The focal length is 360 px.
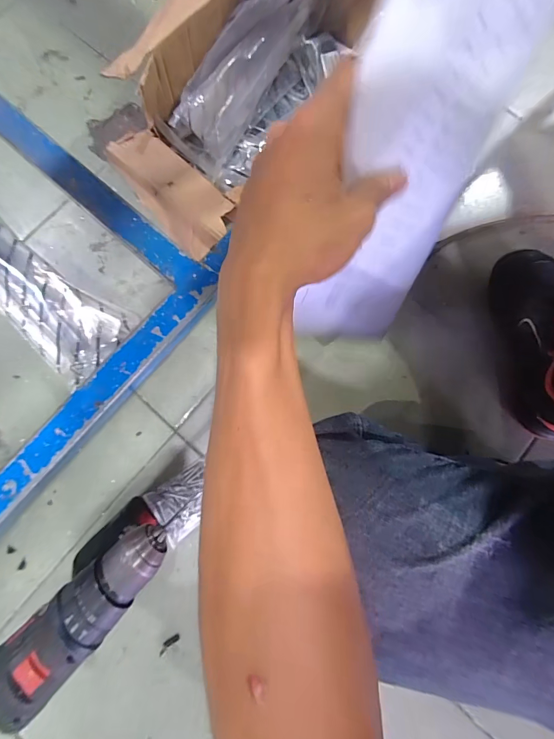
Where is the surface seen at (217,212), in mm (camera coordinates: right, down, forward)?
(-86, -224, 466)

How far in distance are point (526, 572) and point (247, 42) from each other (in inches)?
25.99

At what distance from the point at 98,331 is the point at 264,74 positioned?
0.48m

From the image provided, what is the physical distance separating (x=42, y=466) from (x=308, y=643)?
0.998ft

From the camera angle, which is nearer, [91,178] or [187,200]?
[91,178]

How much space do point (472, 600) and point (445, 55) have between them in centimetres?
29.4

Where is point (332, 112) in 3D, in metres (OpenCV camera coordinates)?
(0.027, -0.132, 0.168)

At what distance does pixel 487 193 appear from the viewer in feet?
2.06

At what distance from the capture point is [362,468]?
0.22 metres

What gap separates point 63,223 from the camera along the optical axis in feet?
1.75

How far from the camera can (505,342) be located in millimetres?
567

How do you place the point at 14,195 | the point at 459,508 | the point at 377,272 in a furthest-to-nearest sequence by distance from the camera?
the point at 14,195, the point at 377,272, the point at 459,508

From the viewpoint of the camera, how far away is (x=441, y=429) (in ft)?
1.95

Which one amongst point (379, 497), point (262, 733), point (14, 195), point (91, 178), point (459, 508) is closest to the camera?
point (262, 733)

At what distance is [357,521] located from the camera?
20.8cm

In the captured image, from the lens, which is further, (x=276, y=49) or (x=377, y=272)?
(x=276, y=49)

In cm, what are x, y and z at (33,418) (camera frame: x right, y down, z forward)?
(-36.5, 6.6, 51.0)

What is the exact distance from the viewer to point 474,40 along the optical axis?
0.19 metres

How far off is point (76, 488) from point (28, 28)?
2.679 feet

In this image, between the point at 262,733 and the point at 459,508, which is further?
the point at 459,508

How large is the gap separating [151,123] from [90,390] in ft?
1.28

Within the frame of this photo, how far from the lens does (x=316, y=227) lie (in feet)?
0.56

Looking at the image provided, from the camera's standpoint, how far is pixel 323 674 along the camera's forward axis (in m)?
0.16
